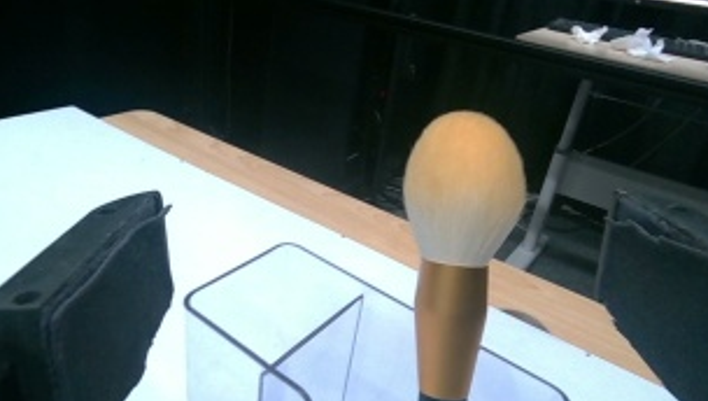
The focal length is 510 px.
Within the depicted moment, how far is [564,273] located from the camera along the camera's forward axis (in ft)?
5.762

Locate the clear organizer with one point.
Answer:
(310, 367)

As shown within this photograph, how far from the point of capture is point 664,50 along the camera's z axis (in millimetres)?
1221

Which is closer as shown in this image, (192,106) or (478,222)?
(478,222)

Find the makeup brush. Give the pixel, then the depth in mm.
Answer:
(462, 252), 164 mm

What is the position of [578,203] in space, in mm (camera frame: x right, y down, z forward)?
(856, 12, 1958)

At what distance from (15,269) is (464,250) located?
314 mm

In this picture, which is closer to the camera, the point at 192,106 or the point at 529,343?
the point at 529,343

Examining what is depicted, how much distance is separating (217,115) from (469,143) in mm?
1462

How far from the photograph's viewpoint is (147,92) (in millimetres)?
1449

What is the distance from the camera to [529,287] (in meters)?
0.442

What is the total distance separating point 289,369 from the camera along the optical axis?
183 mm

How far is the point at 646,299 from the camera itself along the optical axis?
8.7 centimetres

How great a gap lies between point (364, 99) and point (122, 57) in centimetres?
71.9

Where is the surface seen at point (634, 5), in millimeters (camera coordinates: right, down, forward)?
(804, -558, 1449)

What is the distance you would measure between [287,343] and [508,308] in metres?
0.235

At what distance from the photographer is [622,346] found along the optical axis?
39.4 cm

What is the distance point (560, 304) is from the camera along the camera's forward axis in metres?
0.429

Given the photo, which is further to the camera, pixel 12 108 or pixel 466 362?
pixel 12 108
